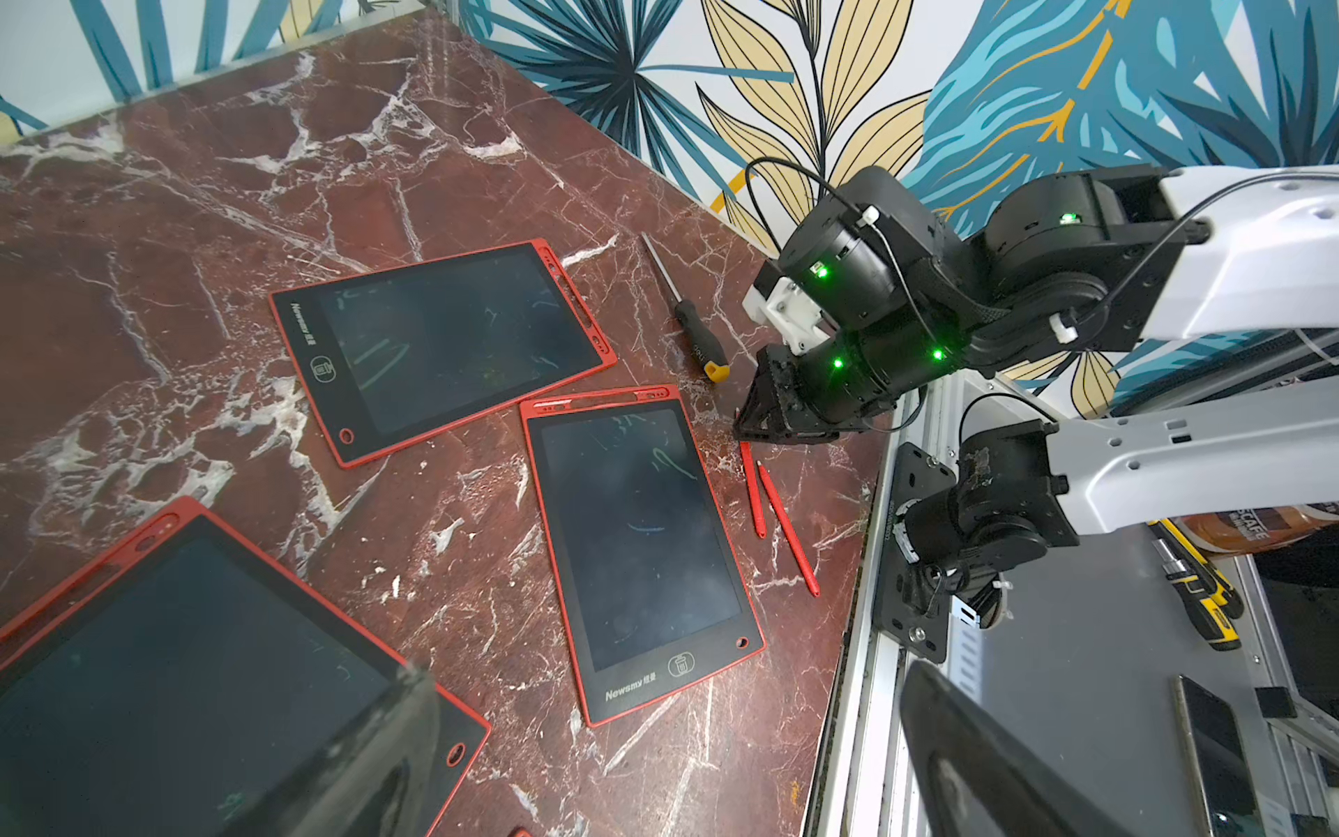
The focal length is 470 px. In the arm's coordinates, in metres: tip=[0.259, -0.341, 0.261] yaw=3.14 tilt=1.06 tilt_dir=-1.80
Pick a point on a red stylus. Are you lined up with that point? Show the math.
Red stylus: at (769, 486)
Going straight down, the gripper lands at: (527, 707)
Error right in the image ≈ 0.192 m
Error up in the image ≈ 0.164 m
Image right, in the arm's axes = (cos(yaw), sin(yaw)) = (cos(3.14), sin(3.14)) = (-1.000, 0.002)
Image up, in the arm's axes = (-sin(yaw), cos(yaw)) = (-0.002, -1.000)
Move = error right × image right + error up × image up = 0.192 × (-1.000, 0.002) + 0.164 × (-0.002, -1.000) = (-0.192, -0.164) m
Goal = tip + move = (0.259, -0.341) + (-0.192, -0.164) = (0.067, -0.505) m
Distance to move = √((-0.192)² + (-0.164)²) = 0.253 m
Lined up (within 0.02 m)? 0.253 ≥ 0.02, so no
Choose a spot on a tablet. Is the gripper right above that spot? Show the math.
Tablet: at (425, 344)
Going straight down, the gripper lands at: (527, 707)
Error right in the image ≈ -0.112 m
Error up in the image ≈ 0.232 m
Image right, in the arm's axes = (cos(yaw), sin(yaw)) = (cos(3.14), sin(3.14)) = (-1.000, 0.002)
Image up, in the arm's axes = (-sin(yaw), cos(yaw)) = (-0.002, -1.000)
Move = error right × image right + error up × image up = -0.112 × (-1.000, 0.002) + 0.232 × (-0.002, -1.000) = (0.112, -0.232) m
Goal = tip + move = (0.259, -0.341) + (0.112, -0.232) = (0.371, -0.573) m
Distance to move = √(0.112² + (-0.232)²) = 0.258 m
Lined up (within 0.02 m)? 0.258 ≥ 0.02, so no
